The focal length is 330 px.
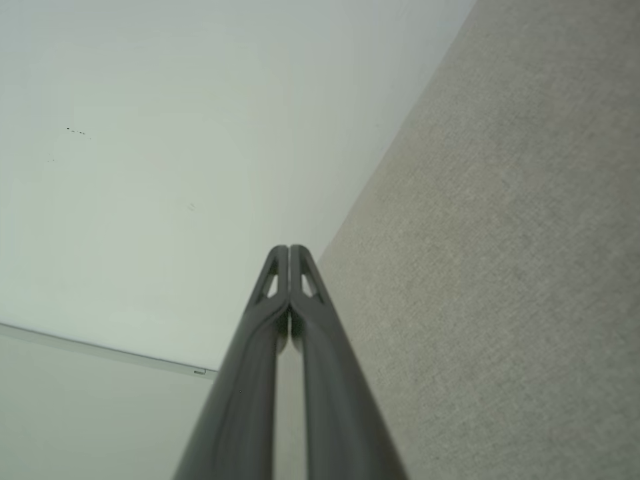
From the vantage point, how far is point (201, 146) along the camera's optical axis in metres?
0.617

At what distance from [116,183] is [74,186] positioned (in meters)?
0.099

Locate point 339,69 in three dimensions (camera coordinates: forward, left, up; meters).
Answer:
(0.551, -0.032, 0.289)

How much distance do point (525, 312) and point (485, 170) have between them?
10.5cm

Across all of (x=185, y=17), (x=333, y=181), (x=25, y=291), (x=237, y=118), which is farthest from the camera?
(x=25, y=291)

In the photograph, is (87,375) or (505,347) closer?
(505,347)

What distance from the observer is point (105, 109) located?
56.3 cm

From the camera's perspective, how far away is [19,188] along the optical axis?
64.1 centimetres

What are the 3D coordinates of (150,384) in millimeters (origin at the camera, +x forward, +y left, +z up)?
(958, 527, -451)

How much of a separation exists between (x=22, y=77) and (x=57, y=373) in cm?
77.4

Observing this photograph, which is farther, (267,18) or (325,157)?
(325,157)

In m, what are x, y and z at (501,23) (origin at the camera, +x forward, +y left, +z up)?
(0.276, -0.150, 0.179)

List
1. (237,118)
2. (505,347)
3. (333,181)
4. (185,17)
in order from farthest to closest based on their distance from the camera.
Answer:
1. (333,181)
2. (237,118)
3. (185,17)
4. (505,347)

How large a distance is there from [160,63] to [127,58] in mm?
58

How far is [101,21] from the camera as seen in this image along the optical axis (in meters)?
0.482

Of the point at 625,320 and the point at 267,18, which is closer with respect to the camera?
the point at 625,320

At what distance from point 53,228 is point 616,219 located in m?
0.952

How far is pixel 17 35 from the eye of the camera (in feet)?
1.566

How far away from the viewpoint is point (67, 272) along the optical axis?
79.0 cm

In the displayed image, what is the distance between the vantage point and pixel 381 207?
374mm

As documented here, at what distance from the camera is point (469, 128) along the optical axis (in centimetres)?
27.3

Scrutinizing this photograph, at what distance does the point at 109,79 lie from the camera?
0.534 m

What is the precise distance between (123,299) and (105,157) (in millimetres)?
434
